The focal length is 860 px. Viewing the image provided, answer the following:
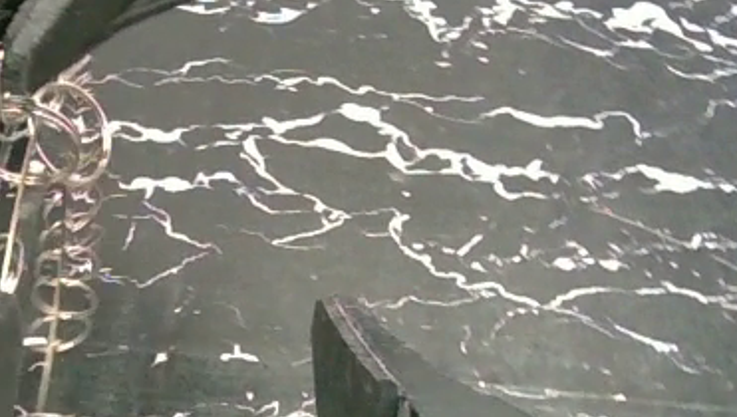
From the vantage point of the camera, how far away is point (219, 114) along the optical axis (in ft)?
1.516

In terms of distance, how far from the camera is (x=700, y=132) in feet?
1.639

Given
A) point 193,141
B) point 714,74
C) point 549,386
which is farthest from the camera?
point 714,74

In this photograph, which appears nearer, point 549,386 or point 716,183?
point 549,386

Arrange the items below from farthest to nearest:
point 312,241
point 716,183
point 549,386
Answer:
1. point 716,183
2. point 312,241
3. point 549,386

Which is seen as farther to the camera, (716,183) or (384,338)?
(716,183)

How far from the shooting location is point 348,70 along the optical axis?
19.44 inches

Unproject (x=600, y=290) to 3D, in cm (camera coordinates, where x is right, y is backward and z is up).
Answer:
(10.6, -42.9, -3.9)

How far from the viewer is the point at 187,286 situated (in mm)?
396

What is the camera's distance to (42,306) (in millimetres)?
378

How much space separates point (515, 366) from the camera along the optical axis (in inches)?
15.66

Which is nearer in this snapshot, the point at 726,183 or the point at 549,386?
the point at 549,386

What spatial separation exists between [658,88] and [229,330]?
0.934 ft

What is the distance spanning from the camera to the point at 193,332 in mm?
382

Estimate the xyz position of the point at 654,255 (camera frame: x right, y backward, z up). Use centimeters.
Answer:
(13.4, -44.6, -2.2)

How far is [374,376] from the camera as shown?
0.329 feet

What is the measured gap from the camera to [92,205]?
41.5 centimetres

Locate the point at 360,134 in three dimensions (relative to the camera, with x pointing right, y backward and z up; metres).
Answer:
(-0.006, -0.468, 0.040)

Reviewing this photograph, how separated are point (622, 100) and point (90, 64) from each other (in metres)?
0.297

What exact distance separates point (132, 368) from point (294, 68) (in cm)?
20.3

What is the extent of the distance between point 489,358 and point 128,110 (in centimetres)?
22.5

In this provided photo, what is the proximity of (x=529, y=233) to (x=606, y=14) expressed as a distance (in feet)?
0.585

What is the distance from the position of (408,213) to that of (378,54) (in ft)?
0.370
